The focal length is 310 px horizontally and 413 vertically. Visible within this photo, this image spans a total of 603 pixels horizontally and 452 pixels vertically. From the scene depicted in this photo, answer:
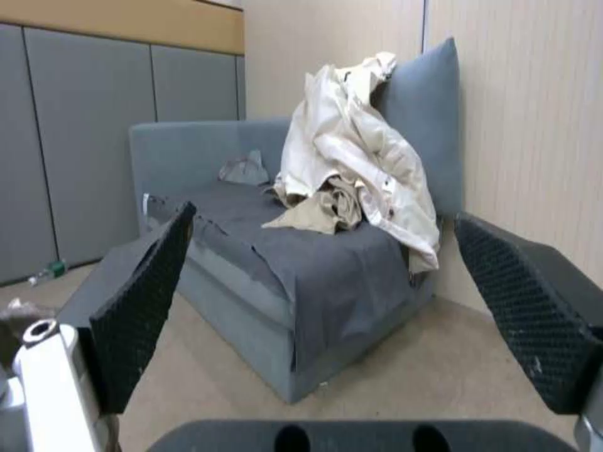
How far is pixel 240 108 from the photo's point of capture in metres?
1.99

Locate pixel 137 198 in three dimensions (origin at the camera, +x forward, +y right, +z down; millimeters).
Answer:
(1592, -856, -111)

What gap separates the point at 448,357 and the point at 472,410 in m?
0.17

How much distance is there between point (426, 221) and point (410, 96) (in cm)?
34.4

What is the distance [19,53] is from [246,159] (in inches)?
41.15

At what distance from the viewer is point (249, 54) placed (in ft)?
6.27

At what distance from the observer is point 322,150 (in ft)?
3.54

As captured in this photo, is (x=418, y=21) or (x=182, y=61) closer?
(x=418, y=21)

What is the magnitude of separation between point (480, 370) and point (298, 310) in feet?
1.84

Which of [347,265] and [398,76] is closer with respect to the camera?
[347,265]

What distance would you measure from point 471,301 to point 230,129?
4.541 ft

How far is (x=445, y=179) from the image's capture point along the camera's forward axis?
103.0cm

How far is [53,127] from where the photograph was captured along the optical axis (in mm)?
1425

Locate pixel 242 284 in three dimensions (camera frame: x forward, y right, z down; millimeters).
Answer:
(804, -155, 114)

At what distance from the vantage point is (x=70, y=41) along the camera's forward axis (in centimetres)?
142.5

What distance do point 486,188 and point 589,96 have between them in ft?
1.02

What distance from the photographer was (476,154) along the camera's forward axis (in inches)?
40.99

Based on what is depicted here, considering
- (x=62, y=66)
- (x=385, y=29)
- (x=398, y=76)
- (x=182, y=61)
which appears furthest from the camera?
(x=182, y=61)

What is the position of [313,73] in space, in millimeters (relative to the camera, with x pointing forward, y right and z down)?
(1543, 56, -580)

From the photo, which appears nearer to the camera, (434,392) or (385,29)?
(434,392)

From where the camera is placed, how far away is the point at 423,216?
0.93 metres

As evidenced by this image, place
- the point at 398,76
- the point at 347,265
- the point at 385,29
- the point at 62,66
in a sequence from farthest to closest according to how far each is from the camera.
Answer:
the point at 62,66
the point at 385,29
the point at 398,76
the point at 347,265

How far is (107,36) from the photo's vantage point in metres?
1.51
